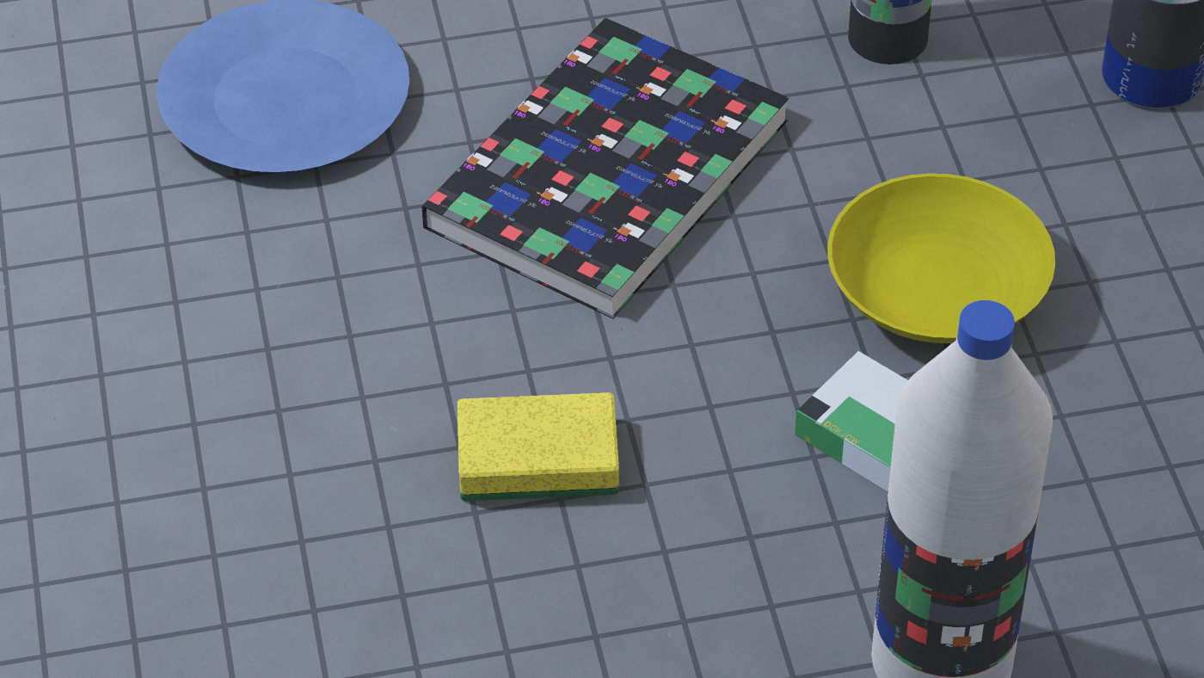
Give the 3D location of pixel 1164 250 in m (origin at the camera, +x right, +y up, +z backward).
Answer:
(0.395, 0.062, -2.085)

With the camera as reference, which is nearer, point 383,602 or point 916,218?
point 383,602

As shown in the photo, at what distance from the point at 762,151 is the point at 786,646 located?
1.453 feet

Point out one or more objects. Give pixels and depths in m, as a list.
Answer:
- box [855, 417]: 1.950 m
- bowl [938, 253]: 2.079 m

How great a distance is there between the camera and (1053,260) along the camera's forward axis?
2.03m

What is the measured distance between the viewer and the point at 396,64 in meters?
2.19

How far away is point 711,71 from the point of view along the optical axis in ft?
7.14

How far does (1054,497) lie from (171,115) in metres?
0.70

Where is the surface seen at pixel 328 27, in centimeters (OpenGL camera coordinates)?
(-20.6, 23.4, -222.9)

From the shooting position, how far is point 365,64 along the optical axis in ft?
7.24

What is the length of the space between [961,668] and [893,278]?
0.37 metres

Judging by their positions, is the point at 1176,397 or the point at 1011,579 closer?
the point at 1011,579

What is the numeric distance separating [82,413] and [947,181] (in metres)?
0.62

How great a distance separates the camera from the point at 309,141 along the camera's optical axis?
215.8 cm

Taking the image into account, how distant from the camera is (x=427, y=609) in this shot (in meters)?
1.88

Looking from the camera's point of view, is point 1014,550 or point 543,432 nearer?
point 1014,550

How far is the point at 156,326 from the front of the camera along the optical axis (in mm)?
2043

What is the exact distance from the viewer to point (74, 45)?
2235 mm
